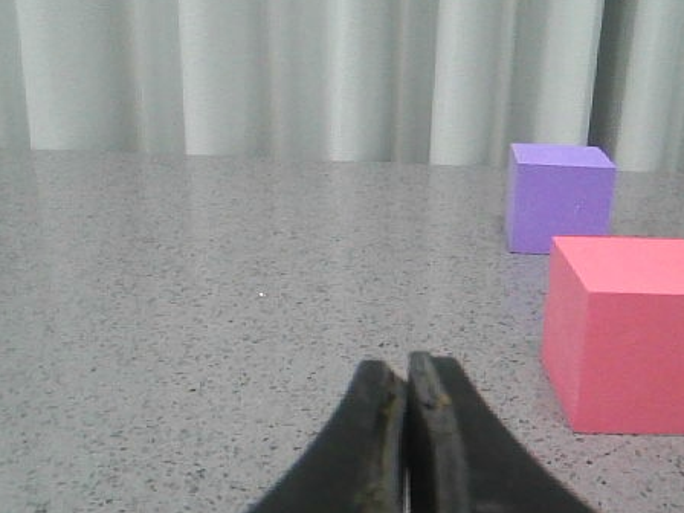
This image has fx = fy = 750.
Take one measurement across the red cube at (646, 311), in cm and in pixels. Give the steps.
Actual size ≈ 8.0 cm
Opposite edges: (641, 433), (649, 239)
Size in pixels = √((649 - 641)² + (433 - 239)²) = 194 px
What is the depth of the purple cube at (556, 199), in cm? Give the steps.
Actual size ≈ 6.4 cm
Opposite edges: (507, 197), (610, 202)
Size in pixels = √((610 - 507)² + (202 - 197)²) = 103 px
Distance = focal length · actual size / size in pixels = 750 · 6.4 / 103 = 46.6 cm
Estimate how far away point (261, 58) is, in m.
0.70
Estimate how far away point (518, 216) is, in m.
0.47
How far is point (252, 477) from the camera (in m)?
0.26
